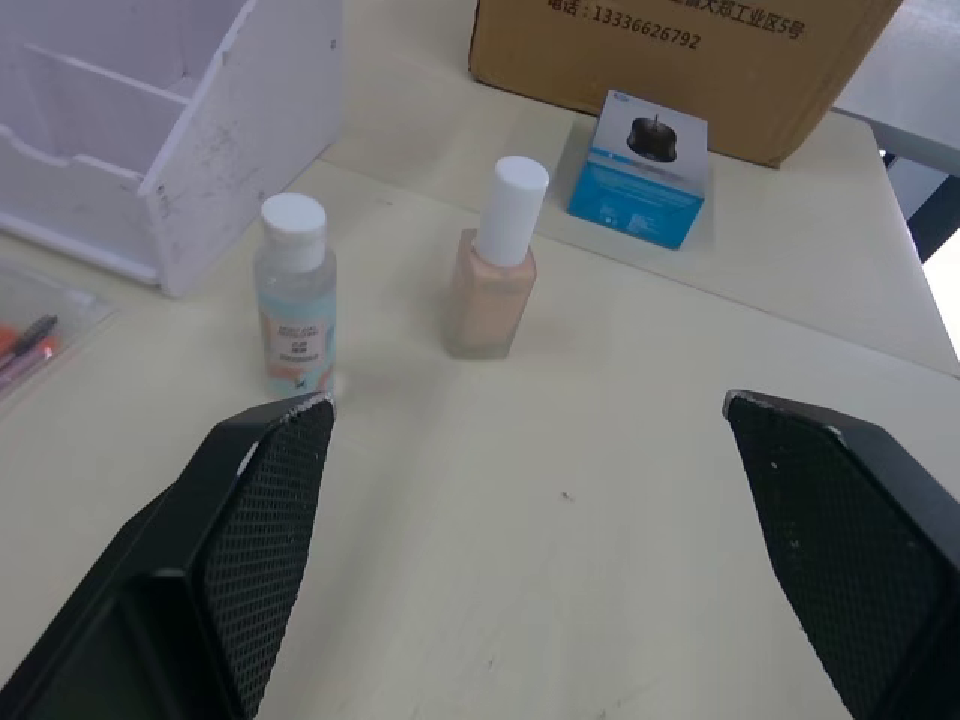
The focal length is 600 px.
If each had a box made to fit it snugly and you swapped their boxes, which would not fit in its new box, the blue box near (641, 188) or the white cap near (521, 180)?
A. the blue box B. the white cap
A. the blue box

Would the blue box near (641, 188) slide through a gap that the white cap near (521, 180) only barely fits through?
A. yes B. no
B. no

